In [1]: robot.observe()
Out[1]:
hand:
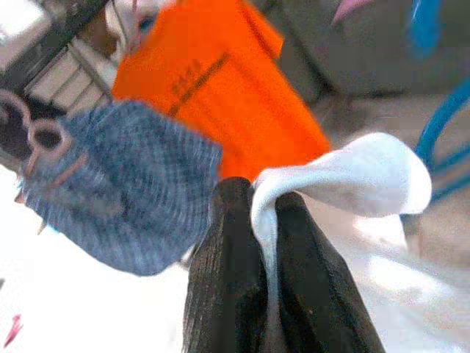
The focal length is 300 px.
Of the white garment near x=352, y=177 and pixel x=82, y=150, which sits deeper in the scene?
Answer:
pixel x=82, y=150
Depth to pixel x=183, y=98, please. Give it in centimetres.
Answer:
78.2
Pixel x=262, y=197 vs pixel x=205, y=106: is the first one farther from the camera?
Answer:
no
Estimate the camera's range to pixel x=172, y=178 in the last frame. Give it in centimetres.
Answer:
63.6
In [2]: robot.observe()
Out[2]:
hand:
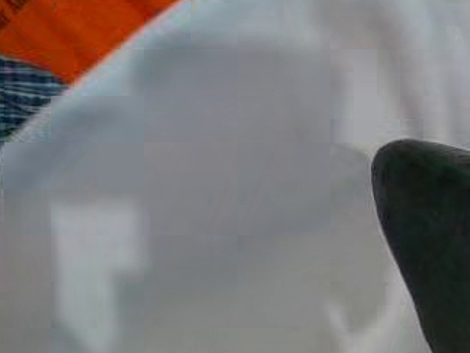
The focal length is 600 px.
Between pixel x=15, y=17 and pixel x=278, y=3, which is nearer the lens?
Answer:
pixel x=278, y=3
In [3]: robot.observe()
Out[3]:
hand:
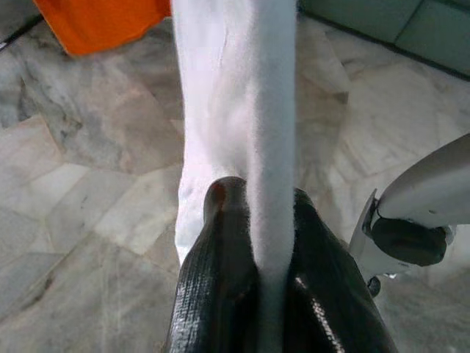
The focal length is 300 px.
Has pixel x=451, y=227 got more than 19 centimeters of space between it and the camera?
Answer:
yes
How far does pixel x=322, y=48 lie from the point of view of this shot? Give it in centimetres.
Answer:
100.8
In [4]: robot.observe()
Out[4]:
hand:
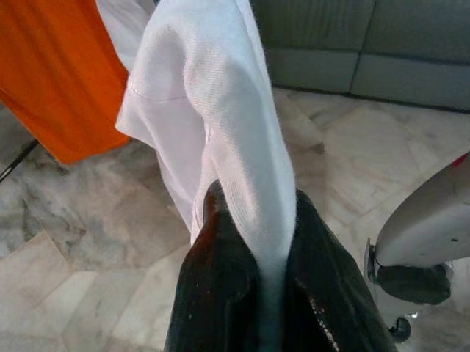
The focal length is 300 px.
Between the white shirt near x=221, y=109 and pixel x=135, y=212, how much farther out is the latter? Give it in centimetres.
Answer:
83.2
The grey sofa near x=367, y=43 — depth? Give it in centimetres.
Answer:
88.7
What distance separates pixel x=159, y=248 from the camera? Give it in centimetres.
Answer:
82.1
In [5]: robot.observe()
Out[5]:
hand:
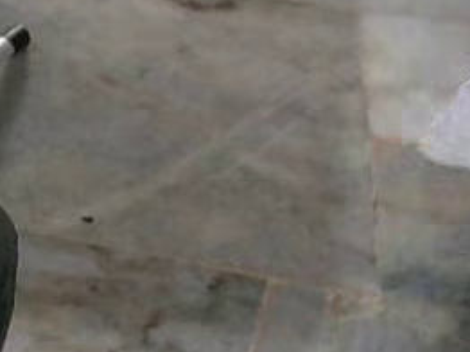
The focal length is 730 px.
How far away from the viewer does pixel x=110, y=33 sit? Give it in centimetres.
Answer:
77.1
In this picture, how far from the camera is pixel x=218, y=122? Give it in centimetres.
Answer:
73.5
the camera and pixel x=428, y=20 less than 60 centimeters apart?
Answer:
no
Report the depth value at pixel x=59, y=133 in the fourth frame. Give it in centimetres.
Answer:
84.7
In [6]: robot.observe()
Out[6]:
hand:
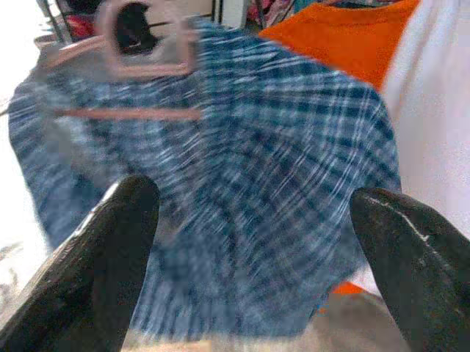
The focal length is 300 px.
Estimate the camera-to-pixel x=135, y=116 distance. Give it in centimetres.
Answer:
26.4
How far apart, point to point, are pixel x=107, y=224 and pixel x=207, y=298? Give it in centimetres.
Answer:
29.5
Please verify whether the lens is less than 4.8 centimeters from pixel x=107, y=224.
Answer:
no
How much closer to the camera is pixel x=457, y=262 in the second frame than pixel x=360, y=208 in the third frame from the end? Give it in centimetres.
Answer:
75.8
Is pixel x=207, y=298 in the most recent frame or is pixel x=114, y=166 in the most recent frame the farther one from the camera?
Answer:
pixel x=207, y=298 in the most recent frame
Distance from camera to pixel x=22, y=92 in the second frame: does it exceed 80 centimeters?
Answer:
no
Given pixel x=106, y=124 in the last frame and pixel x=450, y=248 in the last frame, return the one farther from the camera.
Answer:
pixel x=106, y=124 in the last frame
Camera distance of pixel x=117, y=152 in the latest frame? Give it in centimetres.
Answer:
27.7
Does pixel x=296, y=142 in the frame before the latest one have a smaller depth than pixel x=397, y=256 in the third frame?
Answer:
no
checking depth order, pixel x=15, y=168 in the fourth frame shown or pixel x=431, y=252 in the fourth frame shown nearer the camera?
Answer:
pixel x=431, y=252 in the fourth frame shown
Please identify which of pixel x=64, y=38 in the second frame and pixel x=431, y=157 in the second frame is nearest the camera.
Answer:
pixel x=431, y=157 in the second frame
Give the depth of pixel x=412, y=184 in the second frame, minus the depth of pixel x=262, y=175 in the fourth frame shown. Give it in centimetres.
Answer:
3.6
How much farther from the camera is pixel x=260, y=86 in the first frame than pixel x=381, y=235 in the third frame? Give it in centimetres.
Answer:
44.1
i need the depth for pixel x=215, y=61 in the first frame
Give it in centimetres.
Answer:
74.3
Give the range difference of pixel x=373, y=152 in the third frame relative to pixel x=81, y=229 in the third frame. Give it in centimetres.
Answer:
13.0
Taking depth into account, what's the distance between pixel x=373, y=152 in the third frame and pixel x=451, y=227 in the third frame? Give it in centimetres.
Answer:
55.3
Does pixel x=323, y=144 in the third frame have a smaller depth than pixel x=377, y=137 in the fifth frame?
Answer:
no
